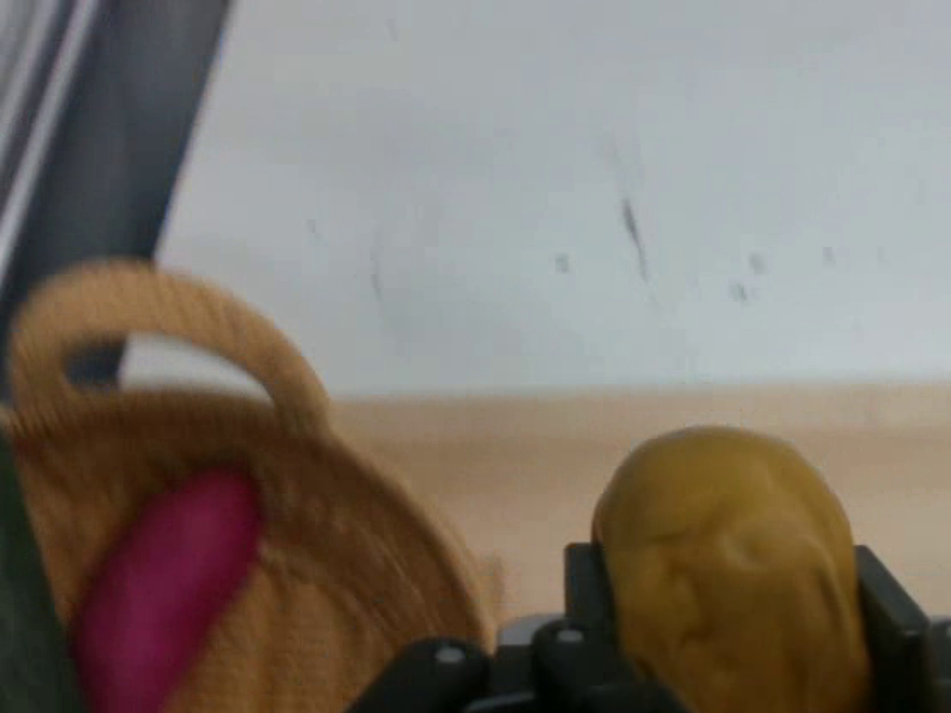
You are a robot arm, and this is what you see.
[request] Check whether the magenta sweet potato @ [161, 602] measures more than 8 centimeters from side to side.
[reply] No.
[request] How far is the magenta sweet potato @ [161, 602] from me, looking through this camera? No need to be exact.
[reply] 36 centimeters.
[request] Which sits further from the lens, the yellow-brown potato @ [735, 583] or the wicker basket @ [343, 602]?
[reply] The wicker basket.
